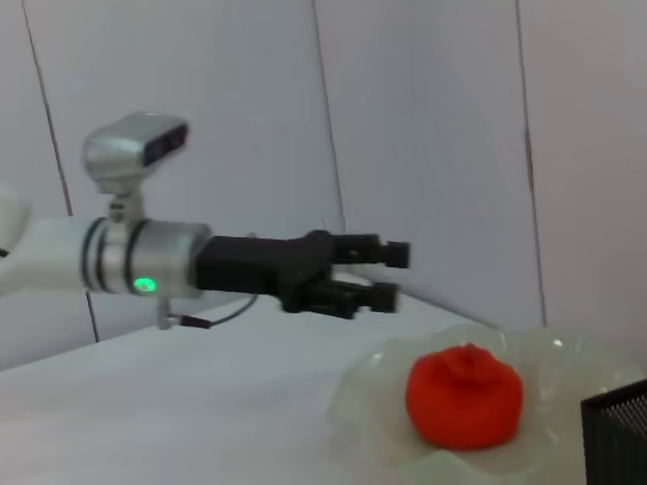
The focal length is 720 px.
Q: How long would a straight line from the orange at (464, 396) to the fruit plate at (378, 396) be? In millimetres, please. A rough figure will do. Number only.
A: 88
Q: Judging by the image, how wide do you think the orange at (464, 396) is? In millimetres, please. A rough figure will do. Number only.
A: 83
